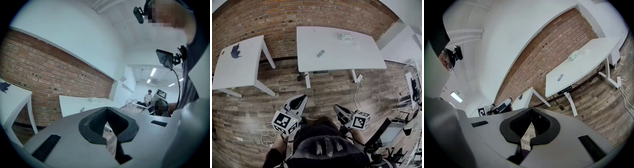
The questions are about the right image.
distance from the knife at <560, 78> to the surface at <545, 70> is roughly 20 in
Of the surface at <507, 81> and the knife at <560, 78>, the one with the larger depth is the surface at <507, 81>.
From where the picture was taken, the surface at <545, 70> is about 37 in away.
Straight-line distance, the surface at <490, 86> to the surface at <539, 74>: 80 in.
